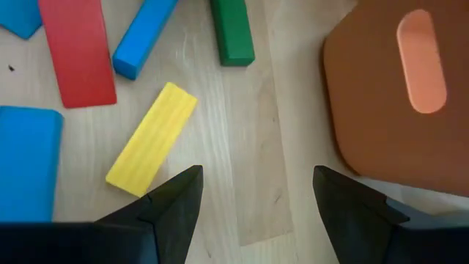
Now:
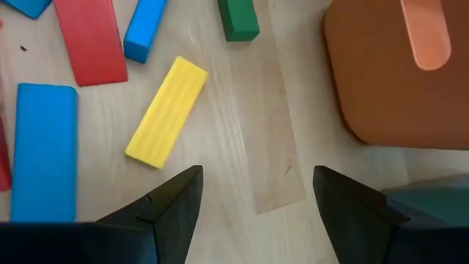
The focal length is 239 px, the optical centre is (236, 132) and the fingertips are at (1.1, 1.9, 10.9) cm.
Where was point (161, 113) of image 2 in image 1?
[146, 140]
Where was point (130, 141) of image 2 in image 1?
[112, 168]
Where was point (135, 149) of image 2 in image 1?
[117, 176]
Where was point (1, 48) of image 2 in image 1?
out of view
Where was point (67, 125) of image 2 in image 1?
[46, 150]
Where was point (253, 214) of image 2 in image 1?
[237, 246]
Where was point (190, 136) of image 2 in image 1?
[175, 162]
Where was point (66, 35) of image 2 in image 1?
[55, 56]
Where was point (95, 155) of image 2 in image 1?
[75, 181]
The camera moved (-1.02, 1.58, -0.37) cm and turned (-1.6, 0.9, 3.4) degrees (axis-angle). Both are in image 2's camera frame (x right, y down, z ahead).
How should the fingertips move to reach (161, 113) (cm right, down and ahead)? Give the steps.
Same point in image 1: (146, 140)
Lens distortion: small
With the camera's turn undone = (146, 140) rotated by (1.6, -0.9, -3.4) degrees = (142, 139)
Disparity in y = 139 - 113 = 26 px
Pixels from centre = 139 - 132 = 7 px
Depth = (focal length · move down - pixels from centre · move ahead) / disparity = (239 · 1.58 - 7 · (-0.37)) / 26 = (377.62 - (-2.59)) / 26 = 380.21 / 26 = 14.6 cm
Right of the camera = (x - centre x) · depth / focal length = (161 - 236) · 14.6 / 239 = -4.6 cm
Down from the camera = (y - centre y) · depth / focal length = (113 - 132) · 14.6 / 239 = -1.2 cm
Offset = (right, down, depth) - fingertips = (-4.6, -1.2, 14.6) - (1.1, 1.9, 10.9) = (-5.7, -3.1, 3.7) cm
Is that point where the fingertips would close? no
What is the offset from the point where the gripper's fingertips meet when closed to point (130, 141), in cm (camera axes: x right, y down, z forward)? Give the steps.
Same point in image 1: (112, 168)
Lens distortion: small
With the camera's turn undone = (112, 168) rotated by (1.6, -0.9, -3.4) degrees = (110, 169)
Disparity in y = 169 - 141 = 28 px
Pixels from centre = 169 - 132 = 37 px
Depth = (focal length · move down - pixels from centre · move ahead) / disparity = (239 · 1.58 - 37 · (-0.37)) / 28 = (377.62 - (-13.69)) / 28 = 391.31 / 28 = 14.0 cm
Right of the camera = (x - centre x) · depth / focal length = (130 - 236) · 14.0 / 239 = -6.2 cm
Down from the camera = (y - centre y) · depth / focal length = (141 - 132) · 14.0 / 239 = 0.5 cm
Offset = (right, down, depth) - fingertips = (-6.2, 0.5, 14.0) - (1.1, 1.9, 10.9) = (-7.3, -1.4, 3.1) cm
Is that point where the fingertips would close? no
